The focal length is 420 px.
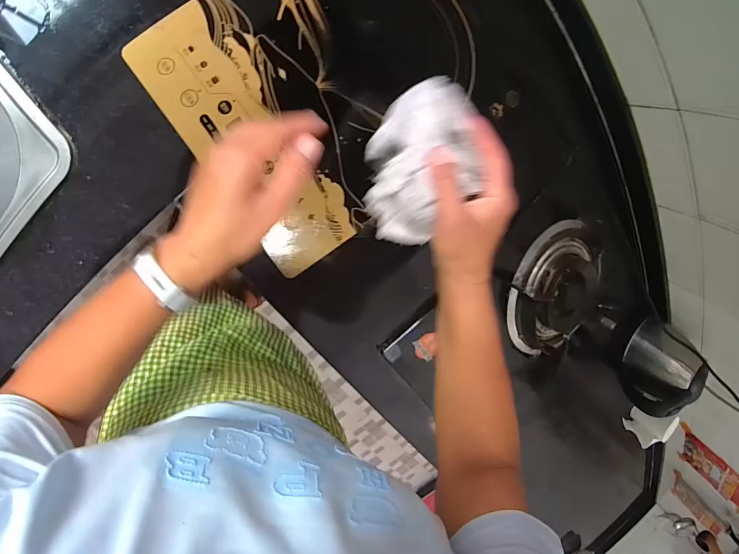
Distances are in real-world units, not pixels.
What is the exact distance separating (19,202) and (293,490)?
0.403m

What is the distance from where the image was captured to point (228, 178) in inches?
10.24

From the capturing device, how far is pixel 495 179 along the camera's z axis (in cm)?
31.7

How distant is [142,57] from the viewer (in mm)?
301

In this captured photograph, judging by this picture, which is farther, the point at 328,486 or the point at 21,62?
the point at 21,62

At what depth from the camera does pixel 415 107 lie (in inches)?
12.91

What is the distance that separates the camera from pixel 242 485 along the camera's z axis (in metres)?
0.219

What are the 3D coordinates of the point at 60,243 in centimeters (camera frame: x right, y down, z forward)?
(-33.3, -3.4, 36.6)

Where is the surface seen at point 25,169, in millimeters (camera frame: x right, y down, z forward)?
(-359, -114, 322)

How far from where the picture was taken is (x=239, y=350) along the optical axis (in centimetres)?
54.8

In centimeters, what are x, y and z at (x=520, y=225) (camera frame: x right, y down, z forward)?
(22.0, -6.9, 57.5)

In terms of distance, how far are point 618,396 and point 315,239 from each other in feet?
3.373

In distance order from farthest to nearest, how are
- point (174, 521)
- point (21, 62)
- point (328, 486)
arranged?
1. point (21, 62)
2. point (328, 486)
3. point (174, 521)

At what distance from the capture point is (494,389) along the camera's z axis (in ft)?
1.142

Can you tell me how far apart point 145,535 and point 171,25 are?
394mm

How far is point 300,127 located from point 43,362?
263 millimetres

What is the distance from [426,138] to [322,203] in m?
0.135

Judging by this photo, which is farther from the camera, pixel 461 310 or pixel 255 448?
pixel 461 310

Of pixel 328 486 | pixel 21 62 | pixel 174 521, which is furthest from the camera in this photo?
pixel 21 62

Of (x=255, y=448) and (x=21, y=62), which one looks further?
(x=21, y=62)

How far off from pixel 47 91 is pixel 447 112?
396mm

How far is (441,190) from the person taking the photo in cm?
31.5

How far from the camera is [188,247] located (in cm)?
26.5
